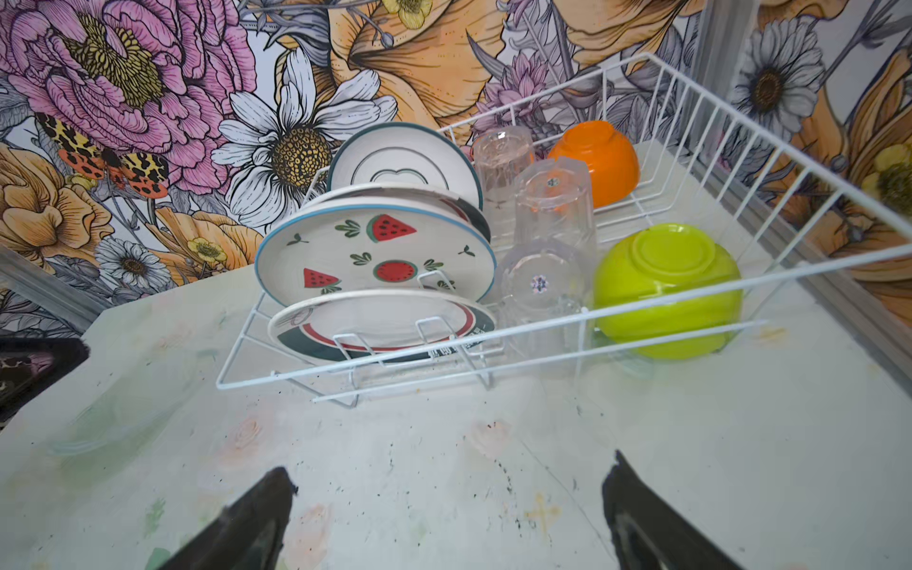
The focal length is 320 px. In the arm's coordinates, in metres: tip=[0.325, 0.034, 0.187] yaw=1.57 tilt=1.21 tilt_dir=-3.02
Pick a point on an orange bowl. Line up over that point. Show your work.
Orange bowl: at (590, 143)
Where the gripper would land: (524, 552)
Error right in the picture ~ 0.141 m
Error up in the picture ~ 0.335 m
Picture right, in the arm's axes = (cos(yaw), sin(yaw)) = (cos(1.57), sin(1.57)) = (0.001, 1.000)
Picture up, in the arm's axes = (-sin(yaw), cos(yaw)) = (-1.000, 0.001)
Move = error right * picture right + error up * picture up = 0.141 * (0.001, 1.000) + 0.335 * (-1.000, 0.001) = (-0.335, 0.141) m
Target = tip + move = (0.325, 0.034) + (-0.335, 0.141) = (-0.010, 0.175) m
Length of the move = sqrt((-0.335)**2 + 0.141**2) = 0.363 m
Lined up before moving (within 0.02 m)? 0.363 >= 0.02, so no
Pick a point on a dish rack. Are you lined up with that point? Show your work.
Dish rack: at (672, 194)
Where the gripper would land: (524, 552)
Error right in the picture ~ 0.233 m
Error up in the picture ~ 0.319 m
Picture right, in the arm's axes = (cos(yaw), sin(yaw)) = (cos(1.57), sin(1.57)) = (0.001, 1.000)
Picture up, in the arm's axes = (-sin(yaw), cos(yaw)) = (-1.000, 0.001)
Move = error right * picture right + error up * picture up = 0.233 * (0.001, 1.000) + 0.319 * (-1.000, 0.001) = (-0.319, 0.233) m
Target = tip + move = (0.325, 0.034) + (-0.319, 0.233) = (0.006, 0.267) m
Length of the move = sqrt((-0.319)**2 + 0.233**2) = 0.395 m
Lined up (within 0.02 m)? 0.395 >= 0.02, so no
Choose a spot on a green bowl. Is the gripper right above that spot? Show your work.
Green bowl: at (669, 260)
Where the gripper would land: (524, 552)
Error right in the picture ~ 0.144 m
Error up in the picture ~ 0.152 m
Picture right, in the arm's axes = (cos(yaw), sin(yaw)) = (cos(1.57), sin(1.57)) = (0.001, 1.000)
Picture up, in the arm's axes = (-sin(yaw), cos(yaw)) = (-1.000, 0.001)
Move = error right * picture right + error up * picture up = 0.144 * (0.001, 1.000) + 0.152 * (-1.000, 0.001) = (-0.152, 0.144) m
Target = tip + move = (0.325, 0.034) + (-0.152, 0.144) = (0.173, 0.178) m
Length of the move = sqrt((-0.152)**2 + 0.144**2) = 0.209 m
Lined up (within 0.02 m)? 0.209 >= 0.02, so no
